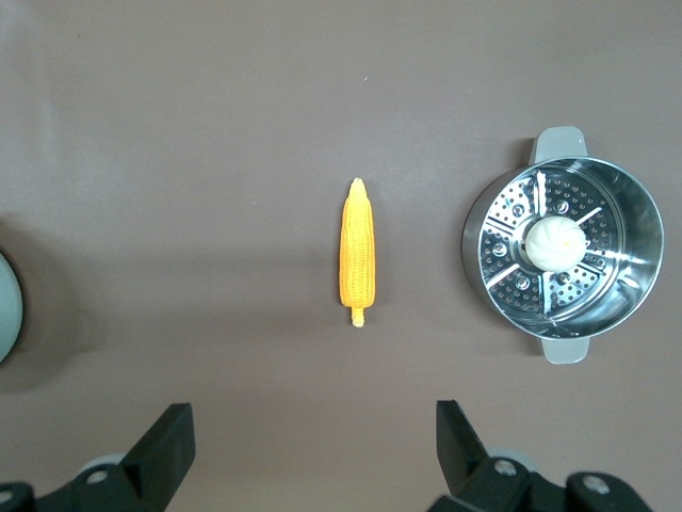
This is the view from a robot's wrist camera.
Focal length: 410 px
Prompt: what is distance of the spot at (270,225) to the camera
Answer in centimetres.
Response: Roughly 59.9 cm.

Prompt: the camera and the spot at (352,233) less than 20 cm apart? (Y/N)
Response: N.

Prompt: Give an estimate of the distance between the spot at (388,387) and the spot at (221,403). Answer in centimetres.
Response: About 25.7 cm apart.

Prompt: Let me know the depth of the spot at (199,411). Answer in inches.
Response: Approximately 24.8 in.

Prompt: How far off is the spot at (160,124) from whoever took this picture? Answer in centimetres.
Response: Somewhere near 58.5 cm.

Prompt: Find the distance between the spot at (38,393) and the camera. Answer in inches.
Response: 24.9 in.

